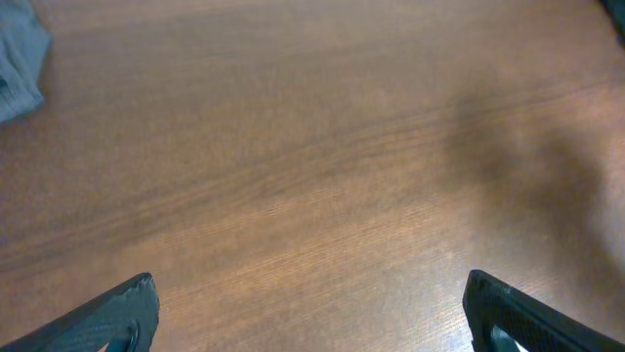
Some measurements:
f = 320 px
The spot at pixel x=67, y=275 sits 254 mm from the camera.
The spot at pixel x=435, y=88 is at a depth of 393 mm.
By my estimate, the spot at pixel x=22, y=220 is 269 mm from the camera.
Of the two, the spot at pixel x=237, y=221 and the spot at pixel x=285, y=97, the one nearest the camera is the spot at pixel x=237, y=221.
The camera sees the spot at pixel x=360, y=46 at a depth of 412 mm.
By my estimate, the spot at pixel x=145, y=81 is 348 mm from the camera.
